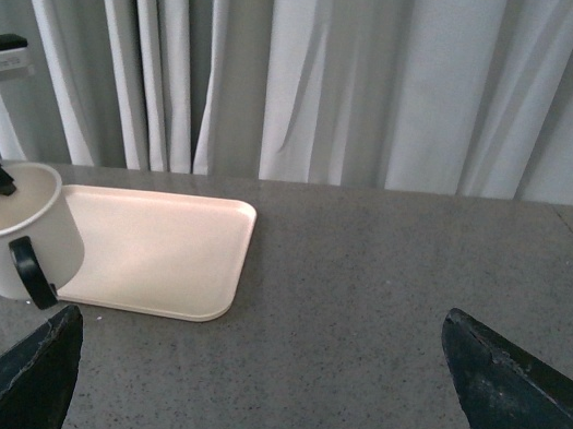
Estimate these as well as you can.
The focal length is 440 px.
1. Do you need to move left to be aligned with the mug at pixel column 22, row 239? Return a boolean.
true
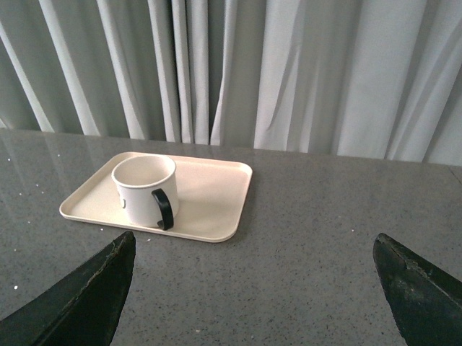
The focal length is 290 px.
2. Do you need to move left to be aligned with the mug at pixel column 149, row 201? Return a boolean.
true
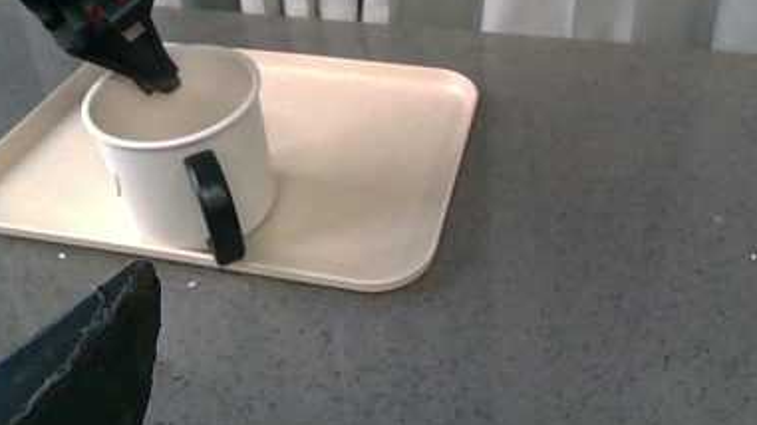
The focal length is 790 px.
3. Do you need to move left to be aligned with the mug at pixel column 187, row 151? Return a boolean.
true
